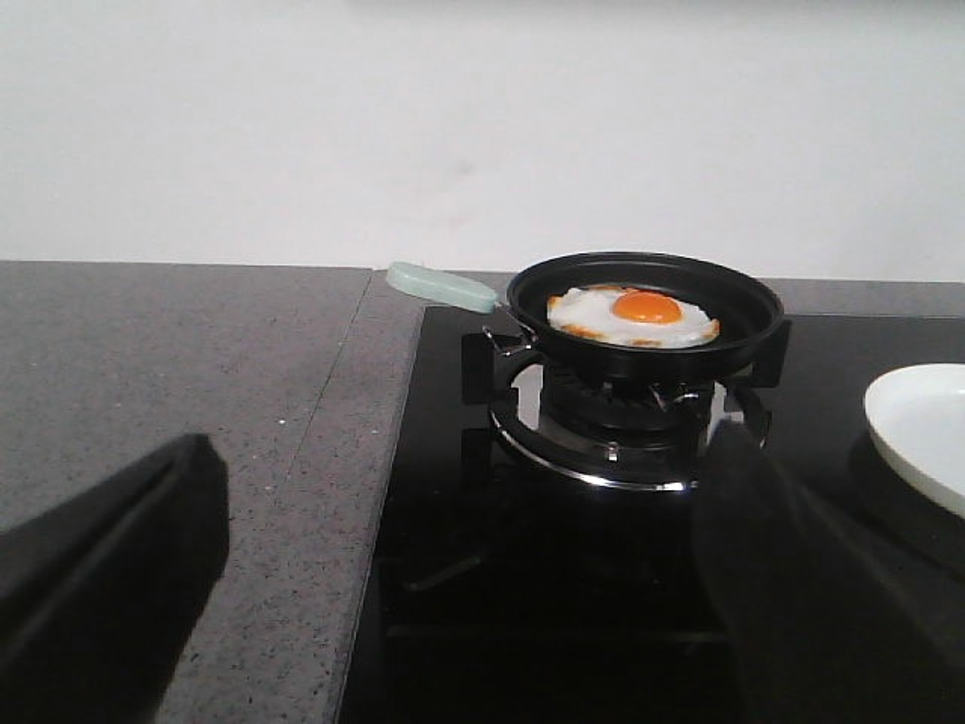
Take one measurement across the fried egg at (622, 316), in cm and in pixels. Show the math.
Actual span ≈ 10.6 cm
Edges: (548, 309), (718, 326)
Span in pixels = √((718 - 548)² + (326 - 309)²) = 171 px
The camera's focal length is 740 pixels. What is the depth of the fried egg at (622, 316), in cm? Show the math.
Distance from the camera = focal length · actual span / span in pixels = 740 · 10.6 / 171 = 45.9 cm
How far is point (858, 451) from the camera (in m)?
0.462
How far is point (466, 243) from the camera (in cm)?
73.4
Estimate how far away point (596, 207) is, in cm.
71.5
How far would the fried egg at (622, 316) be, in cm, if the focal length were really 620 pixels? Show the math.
Distance from the camera = focal length · actual span / span in pixels = 620 · 10.6 / 171 = 38.4 cm
